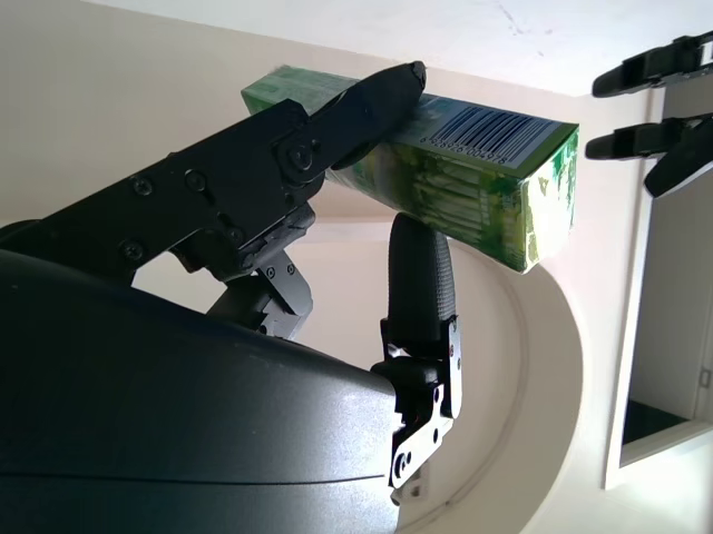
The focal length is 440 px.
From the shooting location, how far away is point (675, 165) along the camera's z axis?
0.268m

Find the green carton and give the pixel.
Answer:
(468, 179)

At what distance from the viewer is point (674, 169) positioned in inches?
10.56
